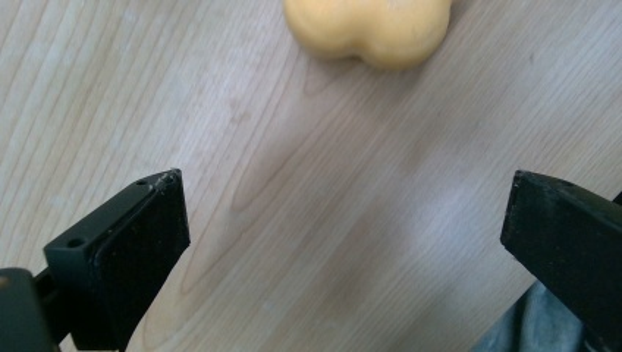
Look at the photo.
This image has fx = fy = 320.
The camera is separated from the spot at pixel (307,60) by 12.5 cm.
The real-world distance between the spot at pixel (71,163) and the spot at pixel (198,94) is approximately 6.8 cm.
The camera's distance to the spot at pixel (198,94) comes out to 13.1 cm.
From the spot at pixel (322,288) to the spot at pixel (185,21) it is 12.8 cm.
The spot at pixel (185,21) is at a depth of 12.5 cm.
